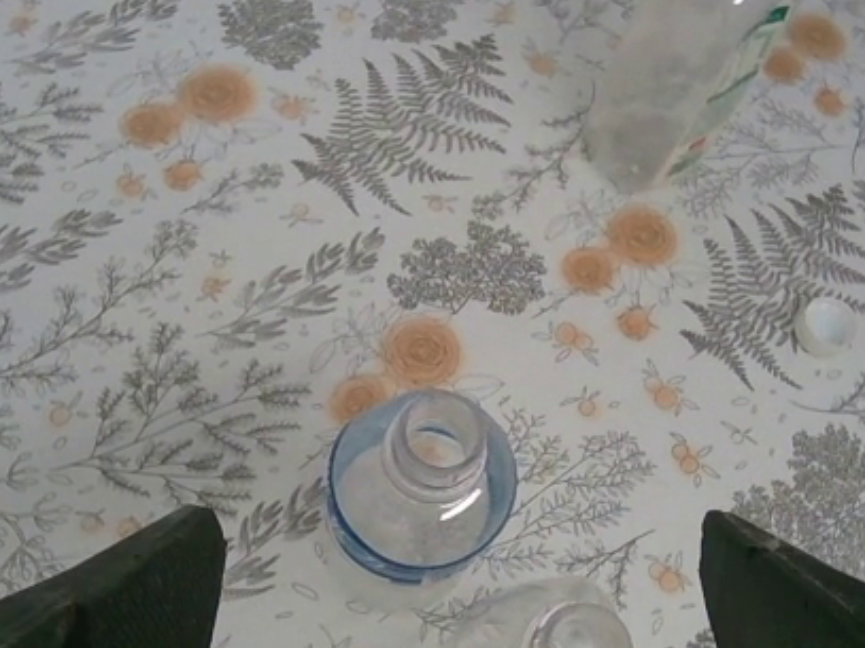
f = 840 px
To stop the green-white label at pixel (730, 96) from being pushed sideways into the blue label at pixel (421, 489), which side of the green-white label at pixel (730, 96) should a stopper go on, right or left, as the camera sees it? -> left
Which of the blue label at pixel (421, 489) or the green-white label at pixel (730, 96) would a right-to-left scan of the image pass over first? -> the green-white label
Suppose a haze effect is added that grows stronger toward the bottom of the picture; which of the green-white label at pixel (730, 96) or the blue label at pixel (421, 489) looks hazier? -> the blue label
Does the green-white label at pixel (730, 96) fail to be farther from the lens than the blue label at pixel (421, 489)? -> no
